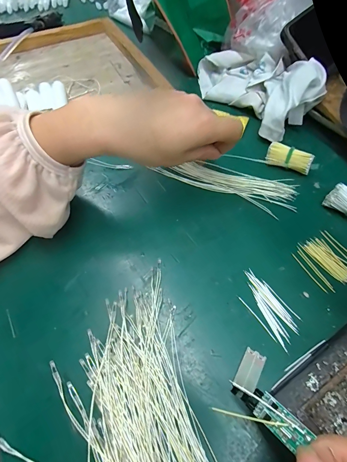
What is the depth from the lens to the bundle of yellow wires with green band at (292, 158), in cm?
31.5
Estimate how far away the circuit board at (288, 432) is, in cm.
15.6
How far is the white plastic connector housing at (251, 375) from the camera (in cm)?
20.8
